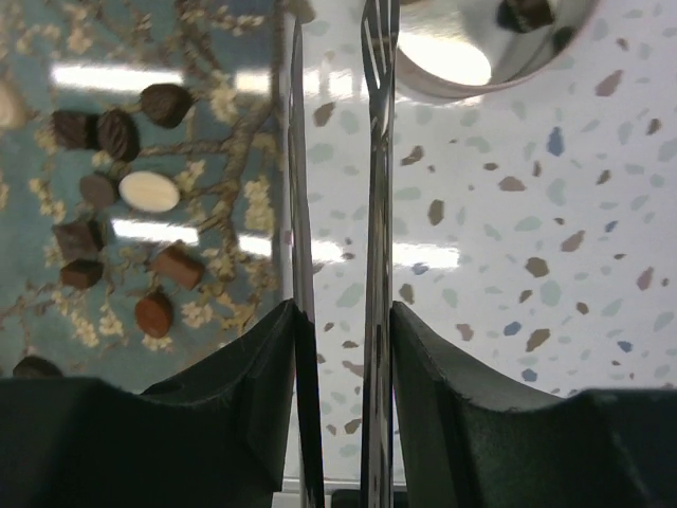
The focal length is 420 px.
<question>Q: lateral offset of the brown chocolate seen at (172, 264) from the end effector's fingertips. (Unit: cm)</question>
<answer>My estimate is 13cm to the left.</answer>
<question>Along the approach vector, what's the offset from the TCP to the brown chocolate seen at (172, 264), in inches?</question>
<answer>5in from the fingertips.</answer>
